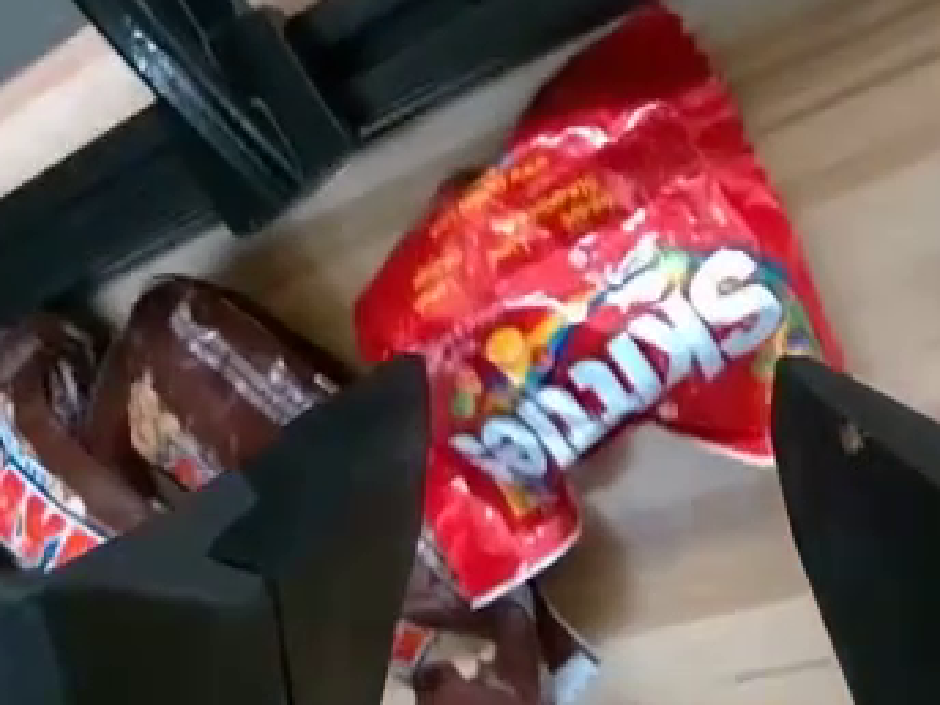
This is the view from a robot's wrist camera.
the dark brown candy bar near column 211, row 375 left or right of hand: left
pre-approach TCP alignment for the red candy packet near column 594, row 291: left 0 cm, up 1 cm
